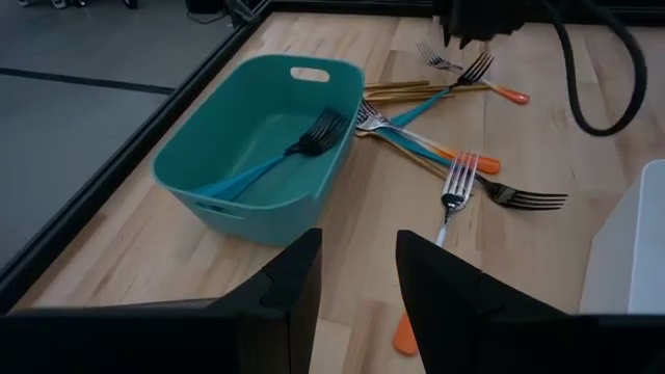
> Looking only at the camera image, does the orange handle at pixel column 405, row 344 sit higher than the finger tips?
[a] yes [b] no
b
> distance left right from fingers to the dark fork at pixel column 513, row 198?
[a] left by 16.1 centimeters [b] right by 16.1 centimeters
b
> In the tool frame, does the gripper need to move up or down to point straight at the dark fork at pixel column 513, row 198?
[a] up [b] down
b
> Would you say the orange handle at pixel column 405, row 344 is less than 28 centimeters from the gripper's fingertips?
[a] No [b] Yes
b
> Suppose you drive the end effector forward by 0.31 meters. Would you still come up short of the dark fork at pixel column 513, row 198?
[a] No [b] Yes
a
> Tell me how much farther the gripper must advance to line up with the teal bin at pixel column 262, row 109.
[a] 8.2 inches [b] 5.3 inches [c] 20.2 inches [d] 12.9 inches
d
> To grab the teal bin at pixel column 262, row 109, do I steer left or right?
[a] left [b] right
a
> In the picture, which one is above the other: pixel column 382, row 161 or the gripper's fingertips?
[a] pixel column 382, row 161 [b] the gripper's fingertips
a
